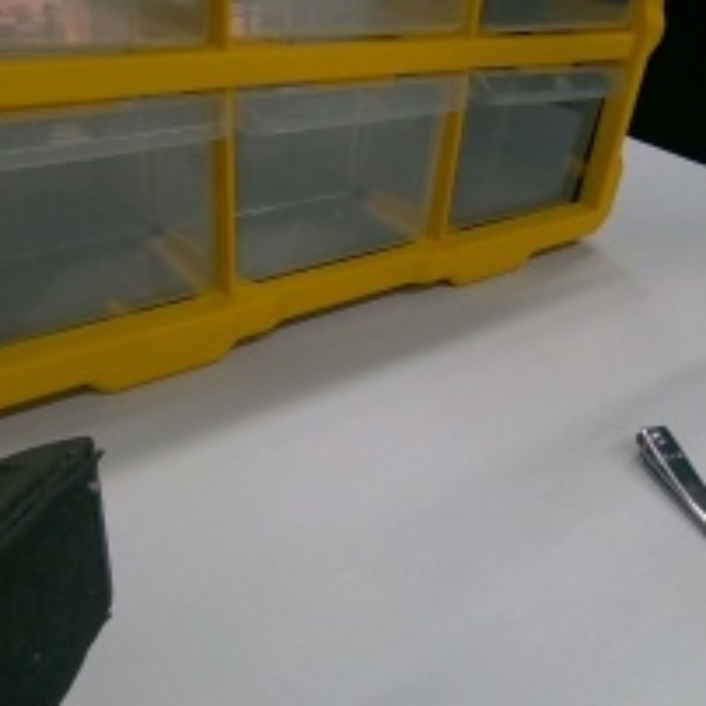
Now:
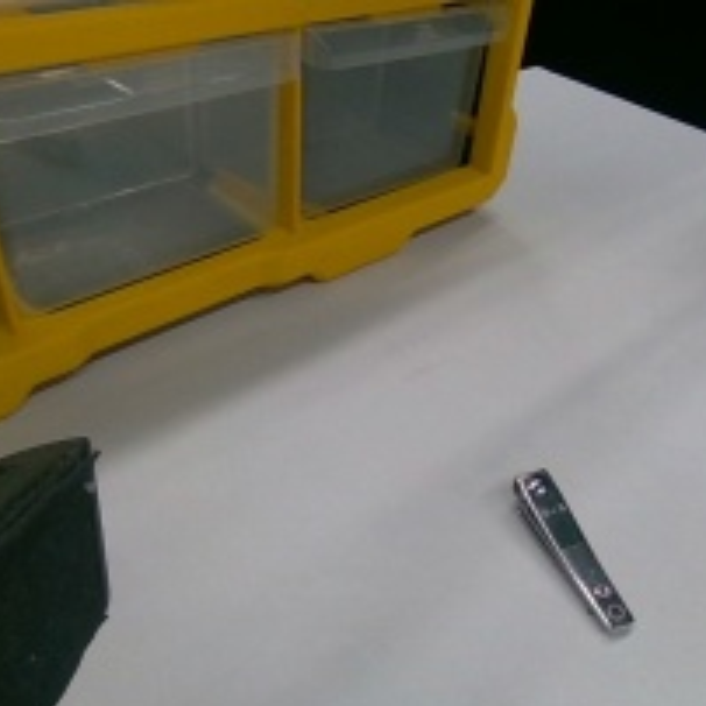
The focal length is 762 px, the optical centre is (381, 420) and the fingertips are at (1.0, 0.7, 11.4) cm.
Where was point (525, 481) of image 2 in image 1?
[649, 432]
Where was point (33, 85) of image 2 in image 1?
[279, 96]
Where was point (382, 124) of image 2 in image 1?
[508, 164]
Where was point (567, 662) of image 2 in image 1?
[684, 574]
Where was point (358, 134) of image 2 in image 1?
[491, 169]
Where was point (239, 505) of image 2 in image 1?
[404, 440]
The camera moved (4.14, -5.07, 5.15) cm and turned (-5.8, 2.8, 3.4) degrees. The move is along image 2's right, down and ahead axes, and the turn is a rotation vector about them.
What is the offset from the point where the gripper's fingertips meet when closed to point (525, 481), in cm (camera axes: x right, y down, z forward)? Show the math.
Same point in image 1: (649, 432)
Lens distortion: small
Without the rotation = (649, 432) rotated by (5.8, -2.8, -3.4) degrees = (607, 340)
Disparity in y = 340 - 481 = -141 px
Pixels from centre = 340 - 420 = -80 px
Depth = (focal length · move down - pixels from centre · move ahead) / disparity = (762 · (-5.07) - (-80) · 5.15) / (-141) = (-3863.34 - (-412)) / (-141) = -3451.34 / (-141) = 24.5 cm
Right of the camera = (x - centre x) · depth / focal length = (525 - 381) · 24.5 / 762 = 4.6 cm
Down from the camera = (y - centre y) · depth / focal length = (481 - 420) · 24.5 / 762 = 2.0 cm
Offset = (right, down, depth) - fingertips = (4.6, 2.0, 24.5) - (1.0, 0.7, 11.4) = (3.6, 1.3, 13.1) cm
Between the fingers? no
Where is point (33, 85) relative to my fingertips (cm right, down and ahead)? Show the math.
Same point in image 1: (279, 96)
Lens distortion: small
Without the rotation = (279, 96) rotated by (5.8, -2.8, -3.4) degrees = (212, 5)
Disparity in x = 212 - 33 = 179 px
Pixels from centre = 212 - 381 = -169 px
Depth = (focal length · move right - pixels from centre · move ahead) / disparity = (762 · 4.14 - (-169) · 5.15) / 179 = (3154.68 - (-870.35)) / 179 = 4025.03 / 179 = 22.5 cm
Right of the camera ≈ -10.4 cm
Down from the camera ≈ -10.0 cm
Offset = (right, down, depth) - fingertips = (-10.4, -10.0, 22.5) - (1.0, 0.7, 11.4) = (-11.4, -10.7, 11.1) cm
Between the fingers? no
